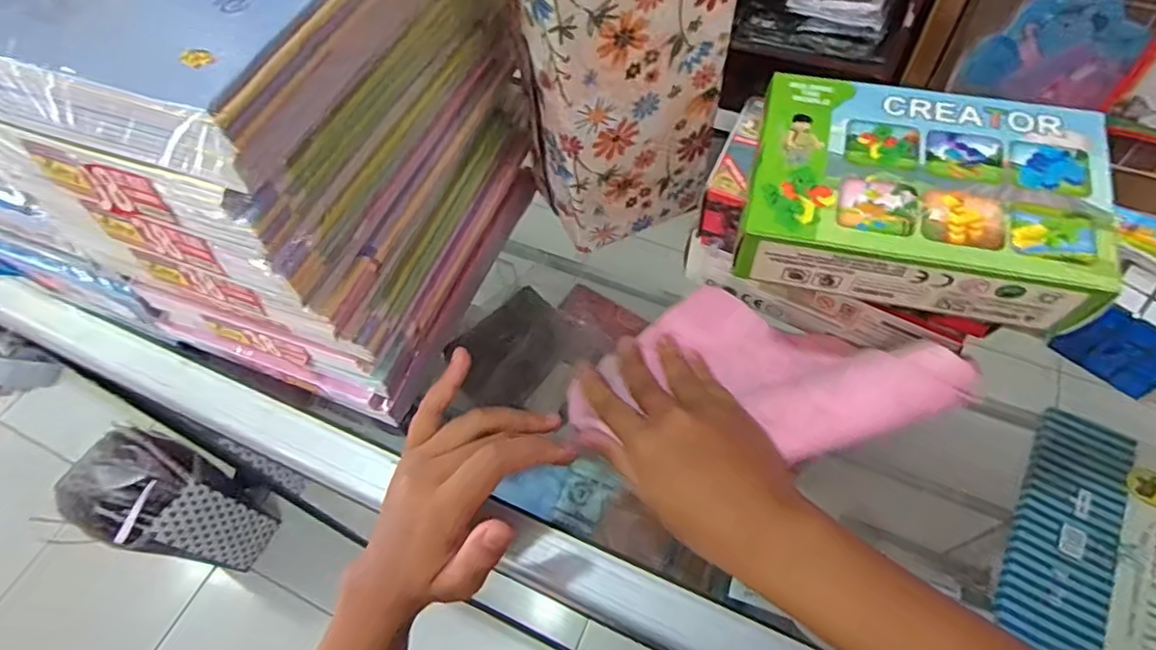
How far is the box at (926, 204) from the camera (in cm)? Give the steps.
Endpoints: (747, 191), (1117, 240)
Real span ≈ 17.5 cm
Span in pixels = √((1117 − 747)² + (240 − 191)²) = 373 px
Focal length ≈ 620 px
Distance = focal length × real span / span in pixels = 620 × 17.5 / 373 = 29.1 cm
